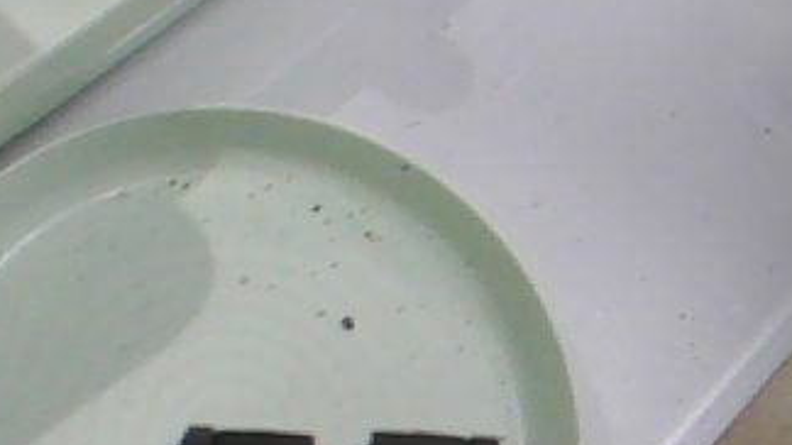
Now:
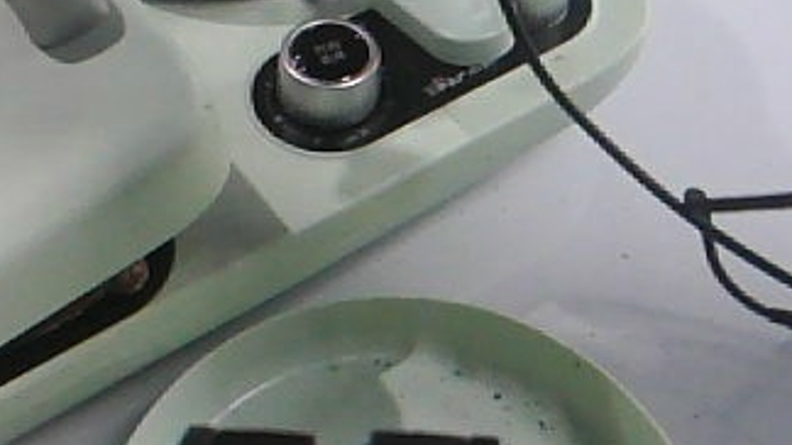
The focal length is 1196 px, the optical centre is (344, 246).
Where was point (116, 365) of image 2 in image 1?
out of view
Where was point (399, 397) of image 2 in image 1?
[204, 222]
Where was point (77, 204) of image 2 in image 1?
out of view
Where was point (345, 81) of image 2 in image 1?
out of view
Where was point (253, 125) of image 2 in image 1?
out of view
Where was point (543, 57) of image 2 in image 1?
out of view
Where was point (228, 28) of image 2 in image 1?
out of view
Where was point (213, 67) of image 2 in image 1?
out of view
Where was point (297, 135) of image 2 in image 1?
out of view
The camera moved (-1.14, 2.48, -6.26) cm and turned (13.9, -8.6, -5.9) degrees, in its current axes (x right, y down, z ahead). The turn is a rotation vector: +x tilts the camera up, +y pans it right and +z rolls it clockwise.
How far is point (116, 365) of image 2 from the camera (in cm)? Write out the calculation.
Match in image 1: out of view, so can't triangulate
Estimated depth: about 36.2 cm
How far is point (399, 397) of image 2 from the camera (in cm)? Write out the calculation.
Match in image 1: (204, 222)
Lens distortion: small
Without the rotation = (204, 222) rotated by (-13.9, 8.6, 5.9) degrees = (372, 511)
Shift in y = 511 - 397 = 114 px
Pixels from centre = 511 - 246 = 265 px
Depth = (focal length * move down - pixels from centre * move ahead) / shift = (1196 * 2.48 - 265 * (-6.26)) / 114 = (2966.08 - (-1658.9)) / 114 = 4624.98 / 114 = 40.6 cm
